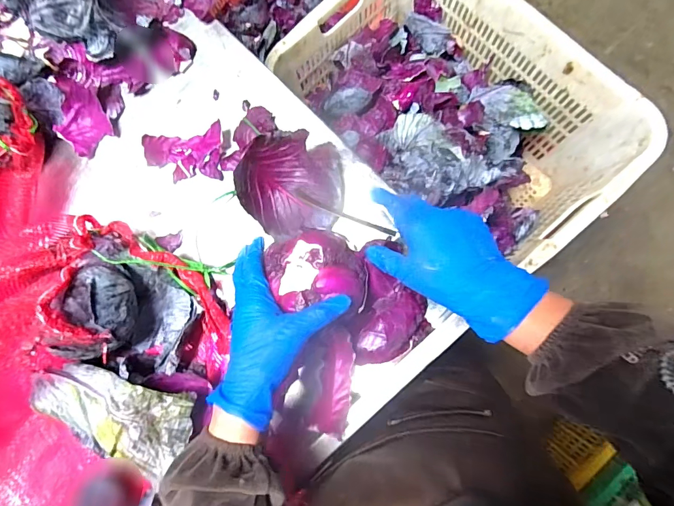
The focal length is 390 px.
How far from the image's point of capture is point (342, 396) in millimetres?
449

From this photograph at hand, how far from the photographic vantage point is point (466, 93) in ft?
2.66

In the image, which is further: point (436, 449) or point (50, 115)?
point (50, 115)

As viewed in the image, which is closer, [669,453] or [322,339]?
[669,453]

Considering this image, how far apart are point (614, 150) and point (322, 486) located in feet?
2.51

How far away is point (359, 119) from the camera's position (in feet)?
2.53

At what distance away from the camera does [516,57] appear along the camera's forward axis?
782mm

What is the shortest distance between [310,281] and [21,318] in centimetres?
30.1

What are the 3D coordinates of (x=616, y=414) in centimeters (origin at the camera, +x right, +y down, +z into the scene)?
(18.7, 10.9, 27.9)

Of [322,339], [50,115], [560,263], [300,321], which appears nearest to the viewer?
[300,321]

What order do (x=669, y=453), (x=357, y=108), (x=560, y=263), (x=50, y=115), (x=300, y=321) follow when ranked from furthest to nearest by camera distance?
(x=560, y=263), (x=357, y=108), (x=50, y=115), (x=300, y=321), (x=669, y=453)

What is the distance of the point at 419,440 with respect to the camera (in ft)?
1.27

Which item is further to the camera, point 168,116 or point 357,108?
point 357,108

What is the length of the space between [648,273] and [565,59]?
826 millimetres

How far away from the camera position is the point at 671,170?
120.0cm

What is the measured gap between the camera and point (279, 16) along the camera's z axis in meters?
1.11

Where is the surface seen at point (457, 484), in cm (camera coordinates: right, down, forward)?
(9.5, 18.6, 32.1)

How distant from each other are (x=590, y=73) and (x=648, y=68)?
757mm

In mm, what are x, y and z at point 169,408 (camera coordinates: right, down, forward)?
(-193, 177, 431)

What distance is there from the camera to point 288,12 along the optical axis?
1.11 m

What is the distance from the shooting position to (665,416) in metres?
0.26

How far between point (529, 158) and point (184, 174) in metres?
0.80

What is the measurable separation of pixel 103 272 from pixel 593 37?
1455 mm
